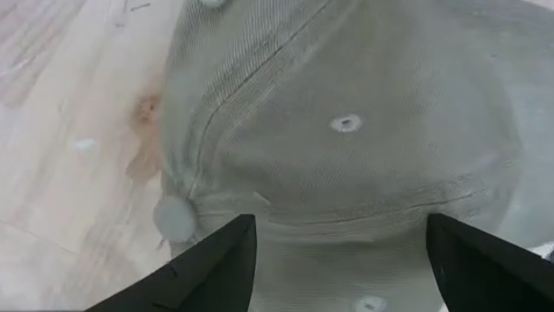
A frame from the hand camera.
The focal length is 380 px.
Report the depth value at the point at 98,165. 165 mm, roughly.
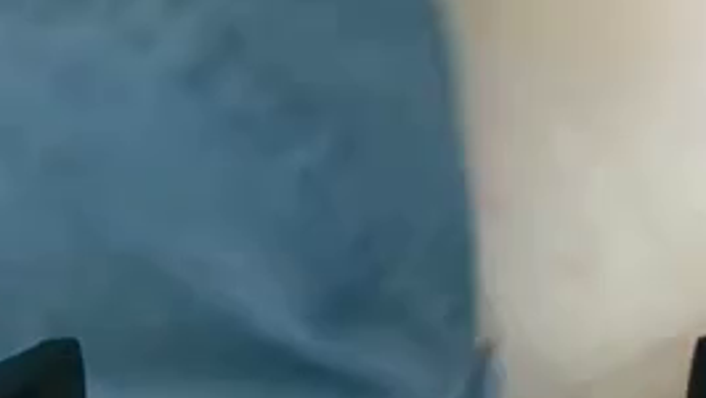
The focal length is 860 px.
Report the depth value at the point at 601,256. 184 mm, roughly.
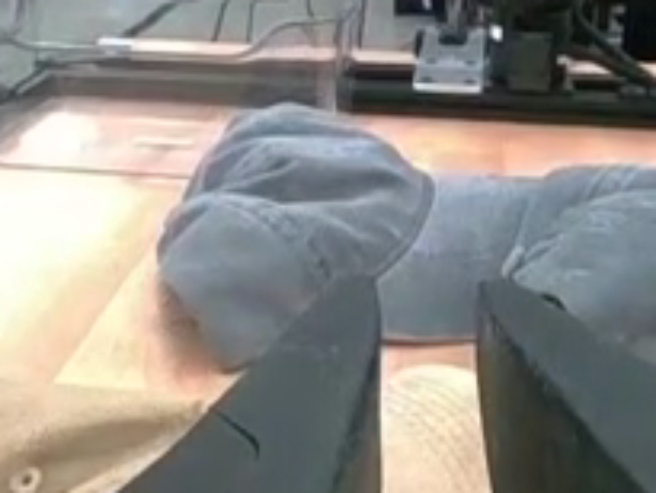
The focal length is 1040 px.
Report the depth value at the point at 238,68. 624 mm, roughly.
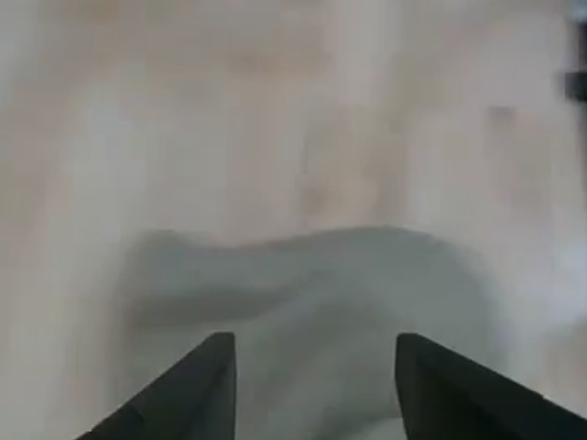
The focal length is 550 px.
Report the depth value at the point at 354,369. 295 mm, roughly.
